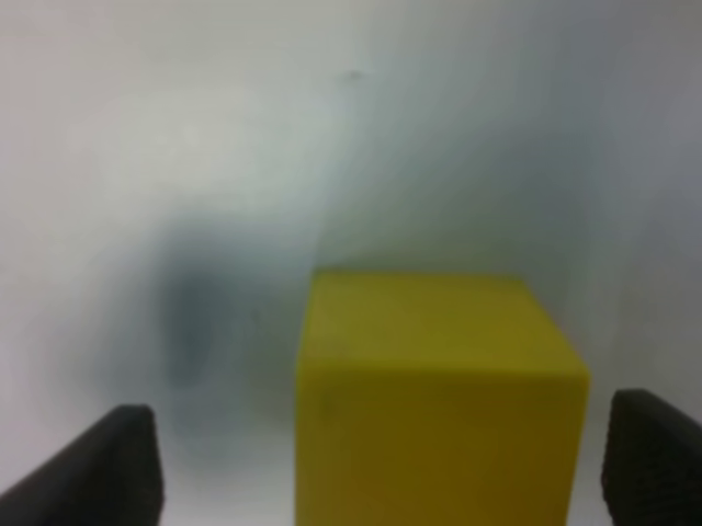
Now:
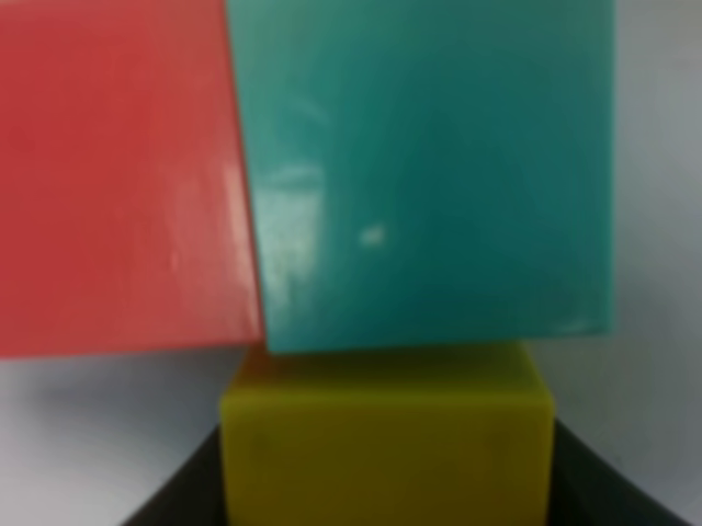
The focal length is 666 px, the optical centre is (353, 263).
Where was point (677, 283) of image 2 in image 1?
out of view
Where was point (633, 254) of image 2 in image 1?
out of view
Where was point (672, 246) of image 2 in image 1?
out of view
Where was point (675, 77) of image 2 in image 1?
out of view
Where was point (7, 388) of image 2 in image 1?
out of view
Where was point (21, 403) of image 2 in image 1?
out of view
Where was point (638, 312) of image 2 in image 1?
out of view
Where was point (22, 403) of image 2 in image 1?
out of view
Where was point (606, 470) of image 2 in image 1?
on the gripper
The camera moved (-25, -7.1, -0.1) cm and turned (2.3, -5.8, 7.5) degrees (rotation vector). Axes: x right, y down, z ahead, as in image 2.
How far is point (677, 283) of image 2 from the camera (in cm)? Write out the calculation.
Same point in image 1: out of view, so can't triangulate
Depth: about 10.5 cm
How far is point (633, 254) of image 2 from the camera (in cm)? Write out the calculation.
Same point in image 1: out of view, so can't triangulate
Depth: about 10.4 cm
